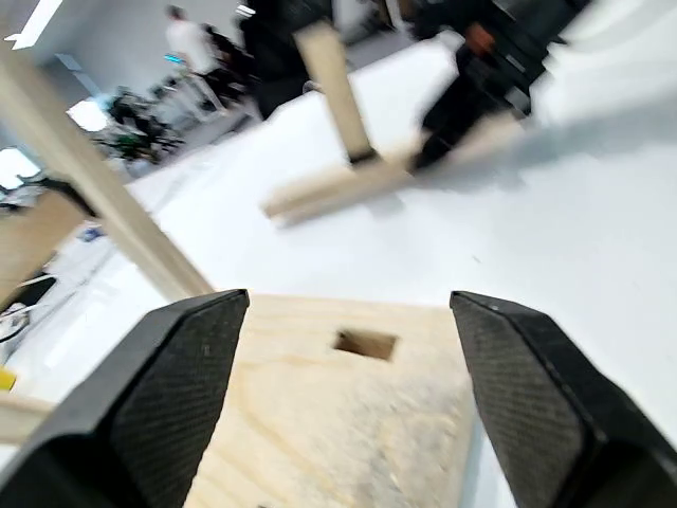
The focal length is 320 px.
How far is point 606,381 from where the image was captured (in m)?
0.05

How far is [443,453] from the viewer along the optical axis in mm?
113

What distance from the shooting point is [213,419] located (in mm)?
77

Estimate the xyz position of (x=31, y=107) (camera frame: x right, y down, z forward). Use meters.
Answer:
(-0.156, -0.084, 0.156)

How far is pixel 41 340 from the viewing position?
0.47 m

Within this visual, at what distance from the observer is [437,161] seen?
0.867 feet

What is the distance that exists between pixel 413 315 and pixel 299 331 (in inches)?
2.59

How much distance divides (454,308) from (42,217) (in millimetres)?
208

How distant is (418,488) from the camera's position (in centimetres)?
10.9

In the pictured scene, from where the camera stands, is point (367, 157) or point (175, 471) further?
point (367, 157)

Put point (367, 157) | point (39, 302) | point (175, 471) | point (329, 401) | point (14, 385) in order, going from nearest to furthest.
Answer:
point (175, 471)
point (329, 401)
point (367, 157)
point (14, 385)
point (39, 302)

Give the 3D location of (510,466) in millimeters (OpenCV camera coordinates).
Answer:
(35, 40, 68)

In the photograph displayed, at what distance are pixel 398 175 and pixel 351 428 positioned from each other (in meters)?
0.22

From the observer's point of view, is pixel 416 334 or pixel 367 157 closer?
pixel 416 334

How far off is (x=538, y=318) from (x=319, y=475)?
0.10m

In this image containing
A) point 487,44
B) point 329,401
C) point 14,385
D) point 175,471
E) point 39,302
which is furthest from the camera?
point 39,302

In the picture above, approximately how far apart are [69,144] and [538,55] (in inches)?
10.49

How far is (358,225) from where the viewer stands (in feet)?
0.91

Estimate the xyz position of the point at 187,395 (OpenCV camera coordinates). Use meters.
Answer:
(-0.032, 0.024, 0.065)

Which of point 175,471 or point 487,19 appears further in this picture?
point 487,19

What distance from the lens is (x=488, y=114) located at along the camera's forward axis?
0.23 m

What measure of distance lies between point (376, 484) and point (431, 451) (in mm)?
23

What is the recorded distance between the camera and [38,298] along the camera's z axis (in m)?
0.63
